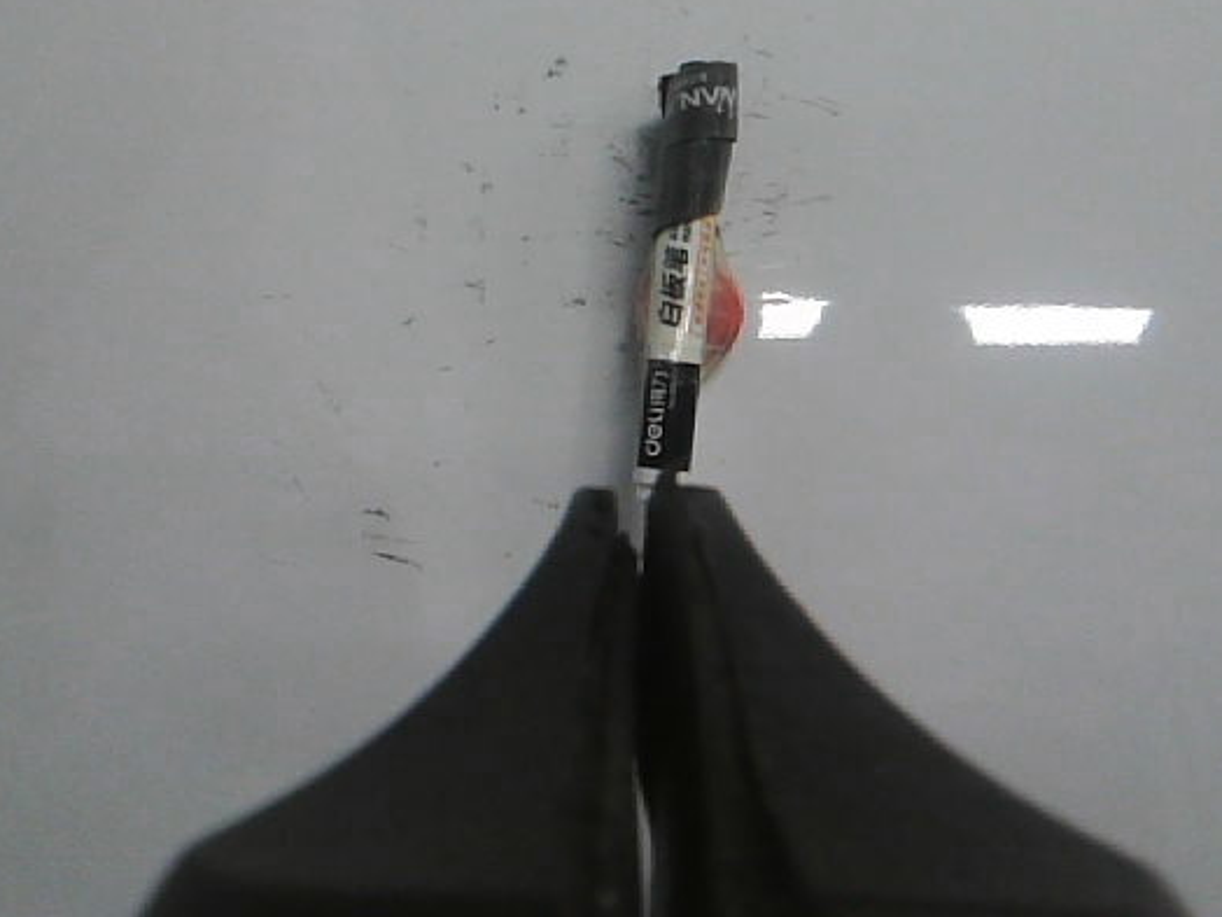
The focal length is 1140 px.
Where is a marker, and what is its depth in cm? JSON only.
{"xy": [684, 227], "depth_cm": 25.2}
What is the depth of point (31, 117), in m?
0.332
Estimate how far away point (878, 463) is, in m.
0.315
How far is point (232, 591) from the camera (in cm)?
31.6
